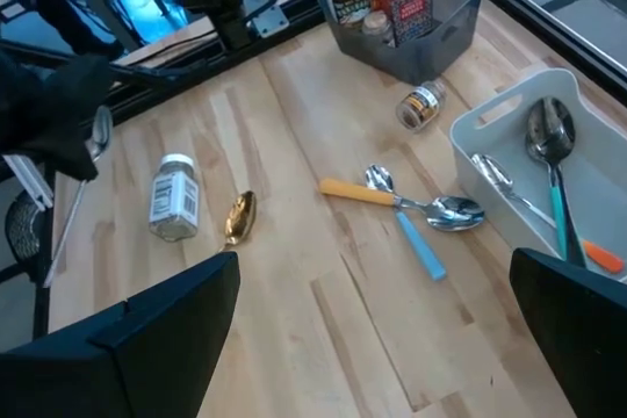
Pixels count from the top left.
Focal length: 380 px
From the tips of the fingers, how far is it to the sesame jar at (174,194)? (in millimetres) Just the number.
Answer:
418
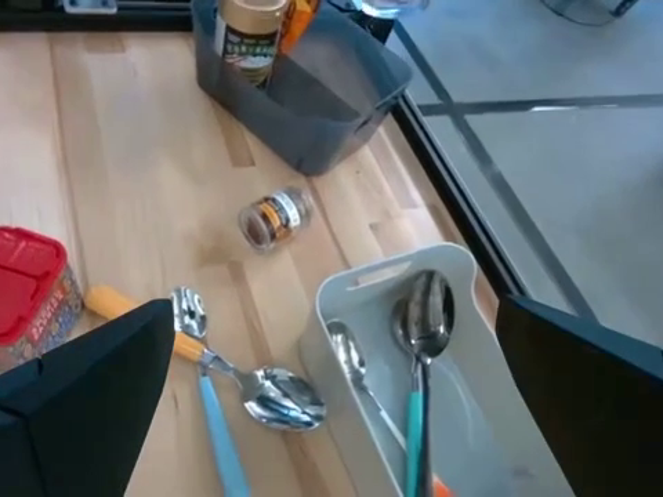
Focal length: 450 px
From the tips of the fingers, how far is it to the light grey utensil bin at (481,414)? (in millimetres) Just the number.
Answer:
305
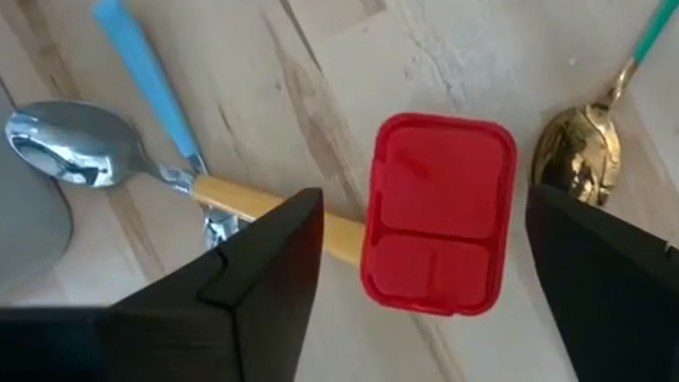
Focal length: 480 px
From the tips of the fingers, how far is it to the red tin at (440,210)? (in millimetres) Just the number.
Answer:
49
